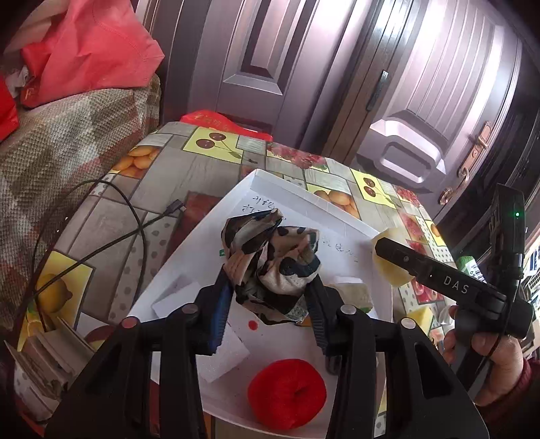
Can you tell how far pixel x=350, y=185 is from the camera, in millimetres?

Around 473 millimetres

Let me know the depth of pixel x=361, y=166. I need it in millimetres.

Around 781 millimetres

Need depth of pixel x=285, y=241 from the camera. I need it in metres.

Around 0.10 metres

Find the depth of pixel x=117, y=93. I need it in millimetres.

Around 268 millimetres

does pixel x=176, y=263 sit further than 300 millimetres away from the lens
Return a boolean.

False

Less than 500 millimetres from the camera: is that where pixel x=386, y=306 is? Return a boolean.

True

